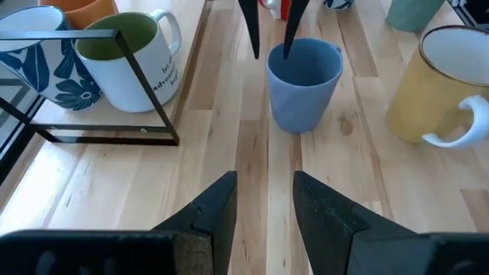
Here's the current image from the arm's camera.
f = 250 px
Determine the length of the blue-grey coffee mug at (x=304, y=75). 0.118 m
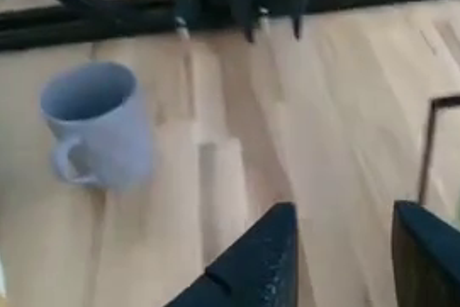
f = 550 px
Determine the length of the blue-grey mug at (x=90, y=99). 0.117 m
